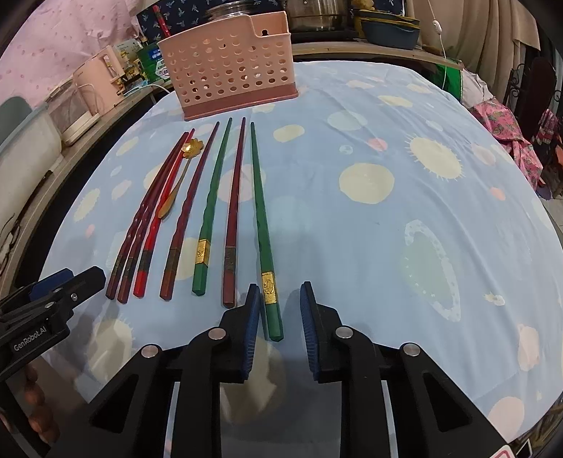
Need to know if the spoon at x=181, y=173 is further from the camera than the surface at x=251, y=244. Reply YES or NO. YES
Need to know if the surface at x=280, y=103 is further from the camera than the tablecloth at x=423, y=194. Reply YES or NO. YES
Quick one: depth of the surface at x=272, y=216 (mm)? Its depth is about 162 mm.
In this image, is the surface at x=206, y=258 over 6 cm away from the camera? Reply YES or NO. YES
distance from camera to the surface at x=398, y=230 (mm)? Around 138 mm.
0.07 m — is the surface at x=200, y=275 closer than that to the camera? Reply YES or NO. NO
